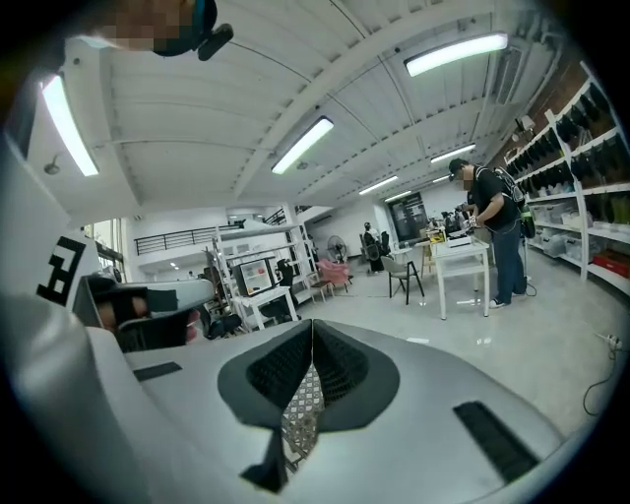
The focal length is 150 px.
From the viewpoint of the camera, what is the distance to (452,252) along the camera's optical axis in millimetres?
1163

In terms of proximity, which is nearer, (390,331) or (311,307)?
(390,331)

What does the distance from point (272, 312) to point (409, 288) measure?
2303 mm

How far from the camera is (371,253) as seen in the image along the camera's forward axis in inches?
150.25

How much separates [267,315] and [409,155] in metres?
4.466

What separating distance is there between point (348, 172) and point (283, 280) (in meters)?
2.890

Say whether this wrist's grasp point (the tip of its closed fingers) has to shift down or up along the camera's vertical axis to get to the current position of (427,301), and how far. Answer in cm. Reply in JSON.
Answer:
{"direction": "down", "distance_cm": 67.1}

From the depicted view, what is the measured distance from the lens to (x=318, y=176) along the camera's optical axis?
325.7cm

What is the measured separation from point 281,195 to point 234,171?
1.596 meters

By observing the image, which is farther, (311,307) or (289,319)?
(311,307)

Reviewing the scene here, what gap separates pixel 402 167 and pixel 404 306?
374.2cm

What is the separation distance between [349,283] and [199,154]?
3.930 metres

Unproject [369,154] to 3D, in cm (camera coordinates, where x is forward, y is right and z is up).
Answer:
(262.2, 108.2, 193.8)

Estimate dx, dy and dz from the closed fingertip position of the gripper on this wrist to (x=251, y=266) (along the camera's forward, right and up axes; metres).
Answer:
(1.874, -0.901, -0.183)

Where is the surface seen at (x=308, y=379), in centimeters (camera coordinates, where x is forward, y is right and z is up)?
(51.9, -3.3, -55.9)

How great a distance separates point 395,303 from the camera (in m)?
2.012

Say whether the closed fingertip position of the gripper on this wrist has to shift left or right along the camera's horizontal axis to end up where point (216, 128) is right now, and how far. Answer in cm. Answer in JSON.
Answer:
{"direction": "left", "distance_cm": 116.7}

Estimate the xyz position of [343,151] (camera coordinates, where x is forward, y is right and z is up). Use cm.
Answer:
(245.5, 49.8, 183.4)

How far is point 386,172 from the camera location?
12.243 feet

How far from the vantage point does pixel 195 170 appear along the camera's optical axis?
5.833ft

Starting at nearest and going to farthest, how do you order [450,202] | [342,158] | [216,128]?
[216,128] → [342,158] → [450,202]

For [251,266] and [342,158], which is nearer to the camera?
[251,266]

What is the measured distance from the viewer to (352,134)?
2.032m

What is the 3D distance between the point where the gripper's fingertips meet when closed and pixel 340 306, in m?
2.645

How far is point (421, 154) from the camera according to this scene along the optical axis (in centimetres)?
286.9

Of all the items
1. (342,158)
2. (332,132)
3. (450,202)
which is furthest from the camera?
(450,202)

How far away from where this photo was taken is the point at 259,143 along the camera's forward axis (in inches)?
69.50
